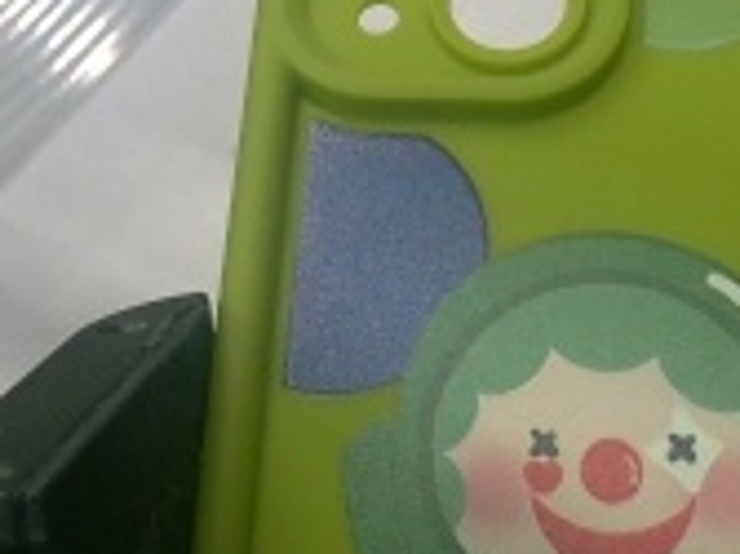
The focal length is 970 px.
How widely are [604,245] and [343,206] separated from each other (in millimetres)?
25

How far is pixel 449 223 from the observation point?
0.090 meters

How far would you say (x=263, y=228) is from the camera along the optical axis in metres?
0.092

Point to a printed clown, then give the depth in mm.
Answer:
(609, 480), 78 mm

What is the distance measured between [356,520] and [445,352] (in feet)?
0.054

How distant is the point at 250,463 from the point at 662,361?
37mm

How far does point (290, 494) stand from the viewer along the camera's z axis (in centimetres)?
8.2

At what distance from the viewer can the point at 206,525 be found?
8.2 cm

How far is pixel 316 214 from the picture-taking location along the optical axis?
3.64 inches

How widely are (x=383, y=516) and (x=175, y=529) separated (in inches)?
0.66

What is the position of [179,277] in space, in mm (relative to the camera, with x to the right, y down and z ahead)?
(-44, 1, 238)

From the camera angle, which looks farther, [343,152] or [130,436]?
[343,152]

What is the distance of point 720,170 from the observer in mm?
88

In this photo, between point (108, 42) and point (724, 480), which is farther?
point (108, 42)

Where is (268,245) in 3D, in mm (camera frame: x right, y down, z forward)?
(-9, -3, 91)

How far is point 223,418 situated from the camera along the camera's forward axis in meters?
0.085

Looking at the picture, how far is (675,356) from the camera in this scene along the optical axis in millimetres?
81

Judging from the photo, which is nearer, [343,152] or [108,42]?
[343,152]
